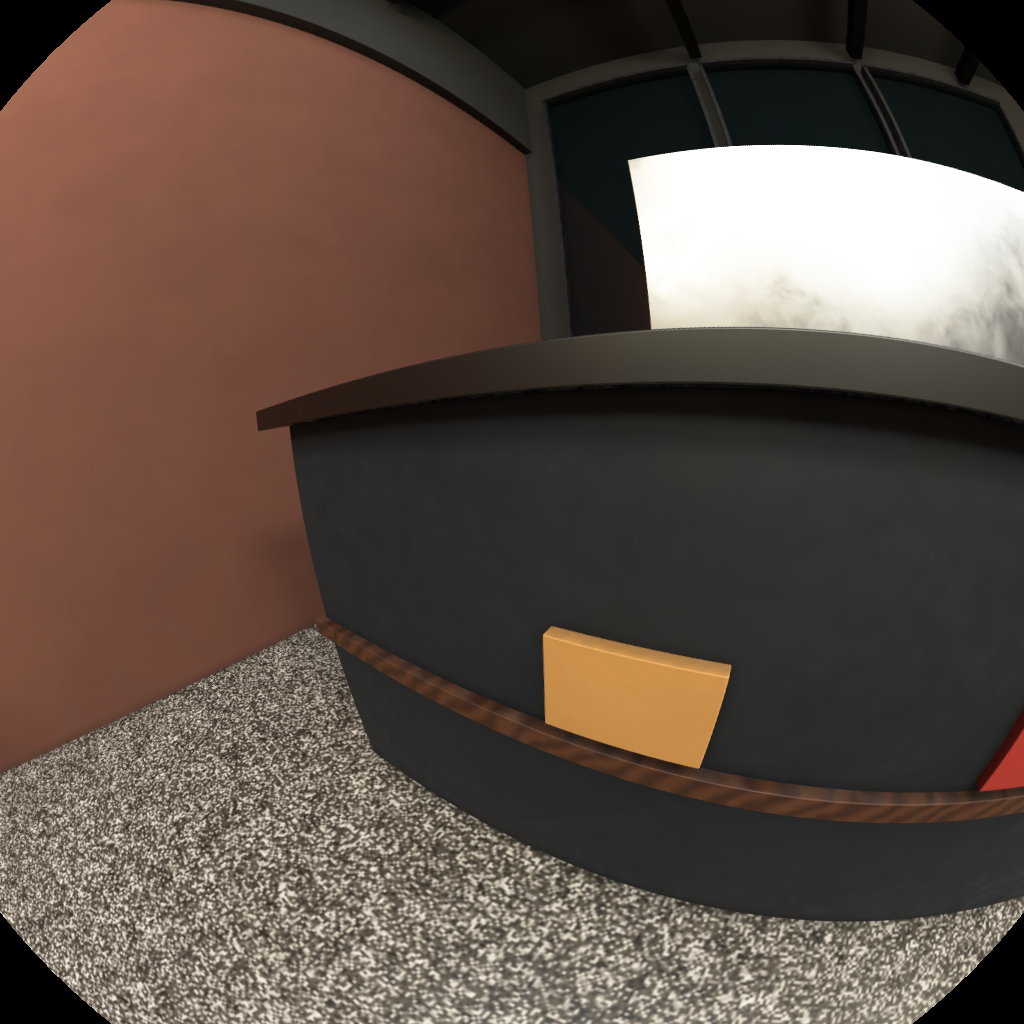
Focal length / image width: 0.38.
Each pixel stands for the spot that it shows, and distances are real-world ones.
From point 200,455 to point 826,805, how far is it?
176.6cm

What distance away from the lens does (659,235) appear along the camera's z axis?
44.8 cm

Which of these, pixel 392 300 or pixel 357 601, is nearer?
pixel 357 601

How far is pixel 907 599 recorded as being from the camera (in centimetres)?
20.4

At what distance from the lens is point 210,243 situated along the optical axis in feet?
2.983

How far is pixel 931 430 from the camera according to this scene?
170 millimetres

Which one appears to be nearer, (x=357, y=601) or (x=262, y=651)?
(x=357, y=601)

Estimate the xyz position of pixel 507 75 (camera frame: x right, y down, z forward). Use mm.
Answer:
(-40, -3898, 1917)

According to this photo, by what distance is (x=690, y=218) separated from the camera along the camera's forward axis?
0.413m

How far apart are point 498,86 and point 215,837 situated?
4.573 m

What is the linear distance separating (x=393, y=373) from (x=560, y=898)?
912 millimetres

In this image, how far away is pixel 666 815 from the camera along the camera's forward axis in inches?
15.68

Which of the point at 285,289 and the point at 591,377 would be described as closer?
the point at 591,377

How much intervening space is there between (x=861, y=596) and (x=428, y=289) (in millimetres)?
2236

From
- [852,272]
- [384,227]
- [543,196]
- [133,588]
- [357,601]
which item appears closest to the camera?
[852,272]

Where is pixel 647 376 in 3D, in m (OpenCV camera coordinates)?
(0.095, -0.095, 0.254)

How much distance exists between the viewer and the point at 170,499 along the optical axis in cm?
99.6

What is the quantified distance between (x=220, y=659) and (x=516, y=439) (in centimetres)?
153.2

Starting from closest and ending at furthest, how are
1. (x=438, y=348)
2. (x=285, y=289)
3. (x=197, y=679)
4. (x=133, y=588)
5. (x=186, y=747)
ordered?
(x=186, y=747) < (x=133, y=588) < (x=197, y=679) < (x=285, y=289) < (x=438, y=348)

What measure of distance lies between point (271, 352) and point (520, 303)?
1.937 metres

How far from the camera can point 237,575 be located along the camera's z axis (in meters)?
1.239

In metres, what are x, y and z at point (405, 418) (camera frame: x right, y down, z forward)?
(-0.133, -0.117, 0.468)

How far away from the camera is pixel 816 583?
0.255 meters
